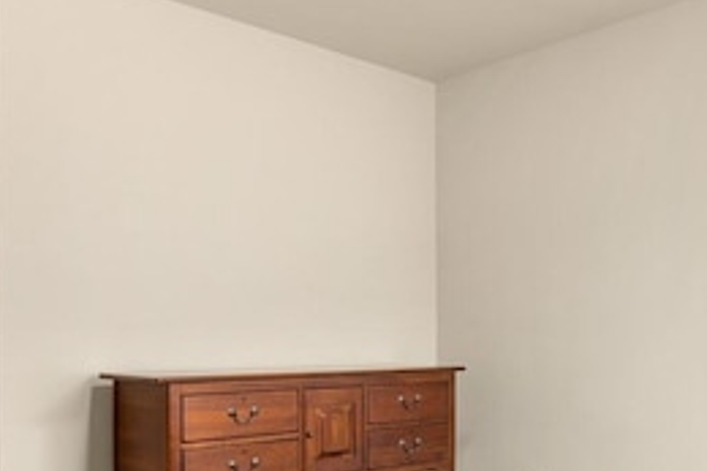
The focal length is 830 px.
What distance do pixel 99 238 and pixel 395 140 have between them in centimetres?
153

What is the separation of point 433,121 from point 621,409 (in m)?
1.79

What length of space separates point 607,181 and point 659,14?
664mm

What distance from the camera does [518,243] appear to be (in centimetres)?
372

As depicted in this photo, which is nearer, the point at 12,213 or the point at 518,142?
the point at 12,213

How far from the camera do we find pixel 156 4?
3396mm

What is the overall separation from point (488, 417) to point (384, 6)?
1.84 m

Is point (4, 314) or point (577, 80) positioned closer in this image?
point (4, 314)

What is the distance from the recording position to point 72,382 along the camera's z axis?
3.02 metres

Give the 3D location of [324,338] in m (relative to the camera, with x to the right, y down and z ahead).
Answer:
(-0.11, 0.47, 3.72)

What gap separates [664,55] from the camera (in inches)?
126

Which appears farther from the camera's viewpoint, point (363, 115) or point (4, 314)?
point (363, 115)

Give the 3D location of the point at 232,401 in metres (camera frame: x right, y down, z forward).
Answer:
(-0.39, 0.56, 2.82)

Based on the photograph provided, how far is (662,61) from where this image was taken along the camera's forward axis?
3.20 metres

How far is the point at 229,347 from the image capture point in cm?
343

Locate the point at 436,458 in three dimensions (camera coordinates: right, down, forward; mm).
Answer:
(358, 952, 3422)

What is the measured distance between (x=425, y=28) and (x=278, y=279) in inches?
47.6

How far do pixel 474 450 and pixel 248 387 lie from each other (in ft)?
4.64

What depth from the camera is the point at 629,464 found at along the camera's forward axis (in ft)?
10.3

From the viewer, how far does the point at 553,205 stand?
357cm

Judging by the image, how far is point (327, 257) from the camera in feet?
12.4
